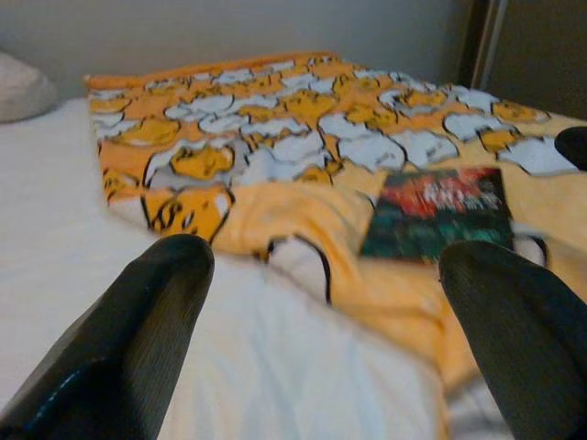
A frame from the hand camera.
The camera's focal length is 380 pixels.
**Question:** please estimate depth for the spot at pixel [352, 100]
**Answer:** around 82.7cm

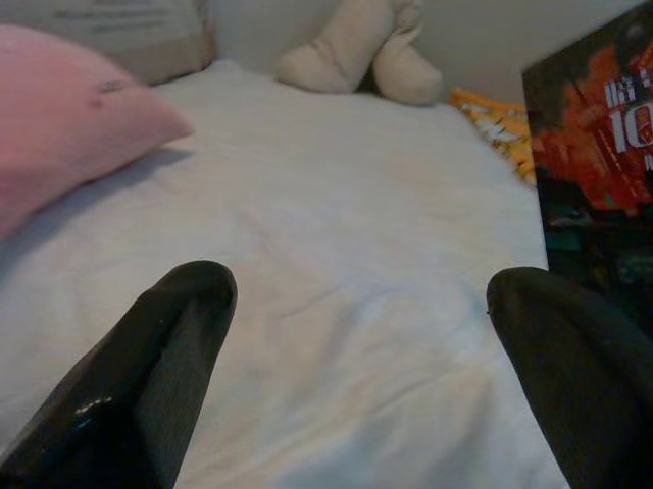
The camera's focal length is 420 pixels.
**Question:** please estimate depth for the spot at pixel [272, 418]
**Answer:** around 27.5cm

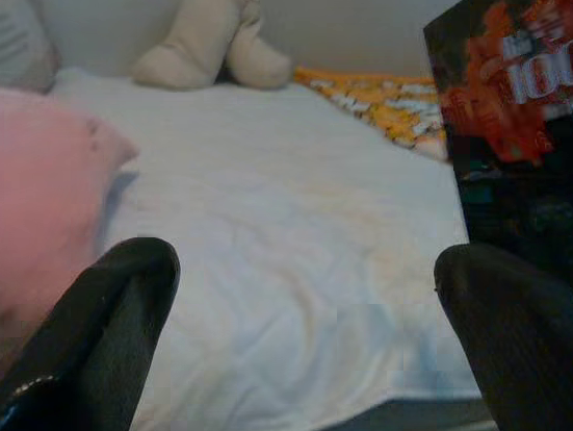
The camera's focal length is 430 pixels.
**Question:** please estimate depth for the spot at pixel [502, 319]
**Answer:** around 7.8cm

